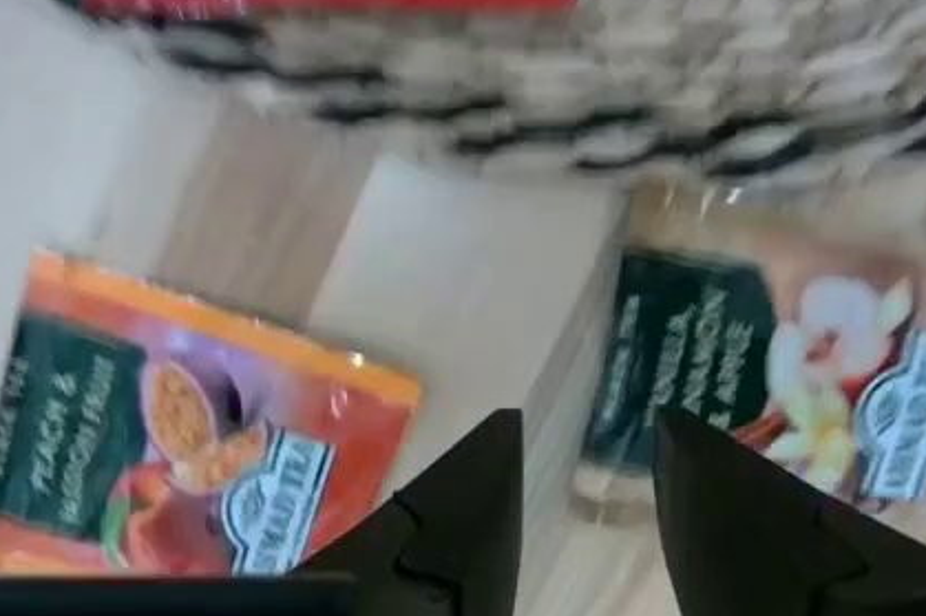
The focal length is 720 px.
Question: If you ran np.fliplr on the photo, which side would the orange sachet at [149, 455] appear on, left or right?
Answer: right

Question: If the robot's rightward approach in the camera view was meant to end in line with the orange sachet at [149, 455], which error did it make, stopped short or overshot?
Answer: overshot

Question: After exchanging the two side halves of this picture, would the right half contain the pale sachet at [814, 389]?
Answer: no

Question: Shifting the gripper to the camera's right: is that moving closer to the pale sachet at [814, 389]?
Answer: yes

